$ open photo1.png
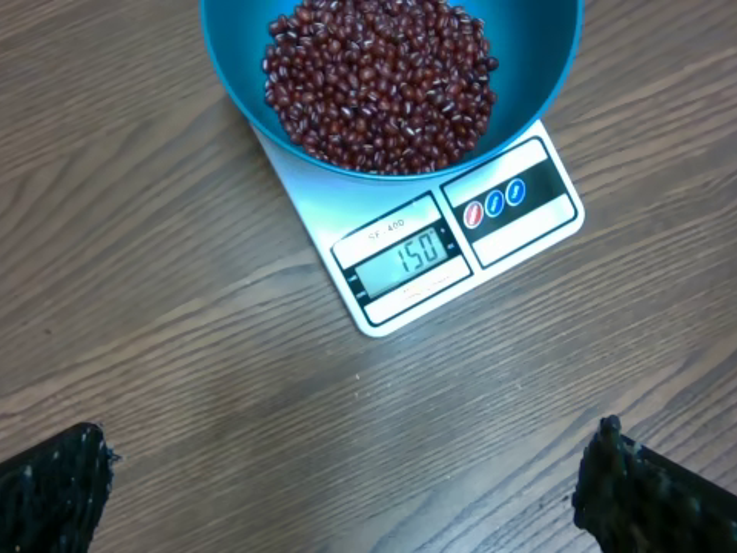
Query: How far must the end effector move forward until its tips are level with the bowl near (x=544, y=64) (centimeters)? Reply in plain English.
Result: About 18.6 centimeters along the axis.
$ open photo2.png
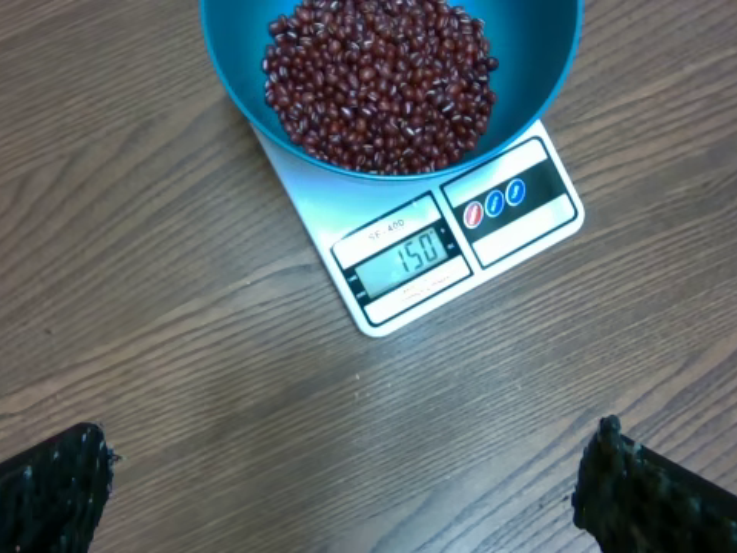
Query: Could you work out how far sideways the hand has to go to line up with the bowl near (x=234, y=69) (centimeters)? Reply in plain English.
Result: 5.5 centimeters left, more or less.
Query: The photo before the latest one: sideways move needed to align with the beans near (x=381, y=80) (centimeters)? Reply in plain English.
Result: It's 1.5 centimeters right.
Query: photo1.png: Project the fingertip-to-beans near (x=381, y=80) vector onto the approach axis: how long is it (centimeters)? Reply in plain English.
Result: Something like 20.0 centimeters.
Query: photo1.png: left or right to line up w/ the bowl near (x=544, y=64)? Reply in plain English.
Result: Right, as far as I can tell.
